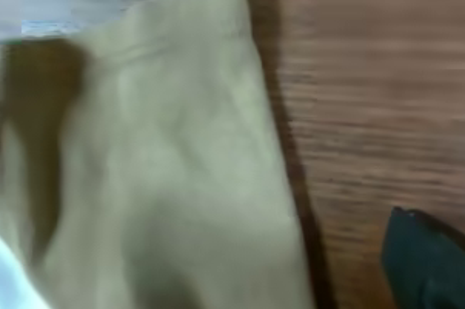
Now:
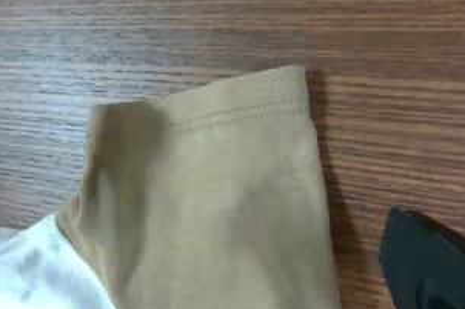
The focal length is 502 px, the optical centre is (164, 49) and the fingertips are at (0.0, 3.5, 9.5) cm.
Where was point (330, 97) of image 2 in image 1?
[282, 14]
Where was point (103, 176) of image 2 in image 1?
[8, 128]
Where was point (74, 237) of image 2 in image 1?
out of view
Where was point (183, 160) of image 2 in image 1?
[107, 105]
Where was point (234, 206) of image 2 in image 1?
[165, 157]
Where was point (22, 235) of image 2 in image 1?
out of view
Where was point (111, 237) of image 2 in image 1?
[22, 201]
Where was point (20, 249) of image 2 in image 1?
out of view
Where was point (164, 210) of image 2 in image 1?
[85, 166]
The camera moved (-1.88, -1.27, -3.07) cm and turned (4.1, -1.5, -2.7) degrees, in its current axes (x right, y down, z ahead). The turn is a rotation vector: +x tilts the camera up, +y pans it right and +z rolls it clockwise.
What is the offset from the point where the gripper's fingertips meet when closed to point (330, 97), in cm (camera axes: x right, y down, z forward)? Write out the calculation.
Same point in image 1: (282, 14)
Lens distortion: small
Without the rotation = (282, 14) rotated by (-4.1, 1.5, 2.7) degrees = (296, 56)
Disparity in y = 56 - 97 = -41 px
Pixels from centre = 56 - 49 = 7 px
Depth = (focal length * move down - pixels from centre * move ahead) / disparity = (502 * (-1.27) - 7 * (-3.07)) / (-41) = (-637.54 - (-21.49)) / (-41) = -616.05 / (-41) = 15.0 cm
Right of the camera = (x - centre x) * depth / focal length = (330 - 164) * 15.0 / 502 = 5.0 cm
Down from the camera = (y - centre y) * depth / focal length = (97 - 49) * 15.0 / 502 = 1.4 cm
From the fingertips = (right, down, depth) - fingertips = (5.0, 1.4, 15.0) - (0.0, 3.5, 9.5) = (5.0, -2.1, 5.5) cm
Between the fingers? no
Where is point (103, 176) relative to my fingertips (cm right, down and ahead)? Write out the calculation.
Same point in image 1: (8, 128)
Lens distortion: small
Without the rotation = (8, 128) rotated by (-4.1, 1.5, 2.7) degrees = (16, 157)
Disparity in x = 16 - 103 = -87 px
Pixels from centre = 16 - 164 = -148 px
Depth = (focal length * move right - pixels from centre * move ahead) / disparity = (502 * (-1.88) - (-148) * (-3.07)) / (-87) = (-943.76 - 454.36) / (-87) = -1398.12 / (-87) = 16.1 cm
Right of the camera = (x - centre x) * depth / focal length = (103 - 164) * 16.1 / 502 = -2.0 cm
Down from the camera = (y - centre y) * depth / focal length = (176 - 49) * 16.1 / 502 = 4.1 cm
From the fingertips = (right, down, depth) - fingertips = (-2.0, 4.1, 16.1) - (0.0, 3.5, 9.5) = (-2.0, 0.6, 6.6) cm
Between the fingers? no
